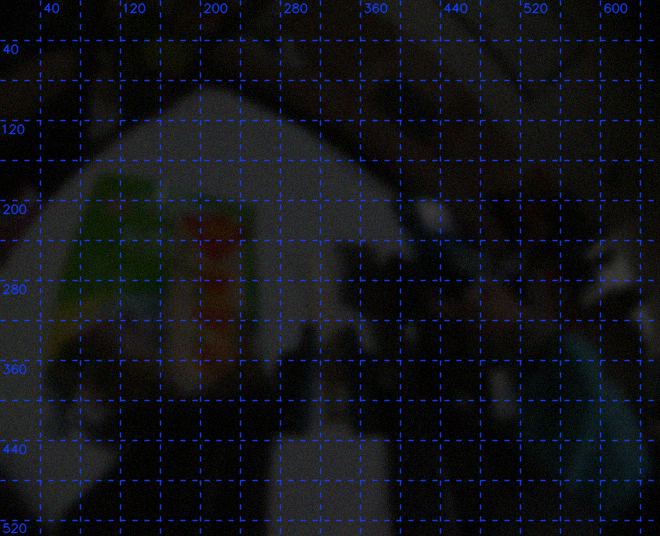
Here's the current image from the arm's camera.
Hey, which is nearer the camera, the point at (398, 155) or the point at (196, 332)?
The point at (196, 332)
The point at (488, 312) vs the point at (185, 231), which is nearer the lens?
The point at (488, 312)
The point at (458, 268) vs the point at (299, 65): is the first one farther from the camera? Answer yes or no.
No
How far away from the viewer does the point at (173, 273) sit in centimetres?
Approximately 21.1 cm
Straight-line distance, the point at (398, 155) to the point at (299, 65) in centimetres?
Approximately 58.4 cm
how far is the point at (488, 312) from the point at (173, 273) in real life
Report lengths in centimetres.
Approximately 29.6 cm
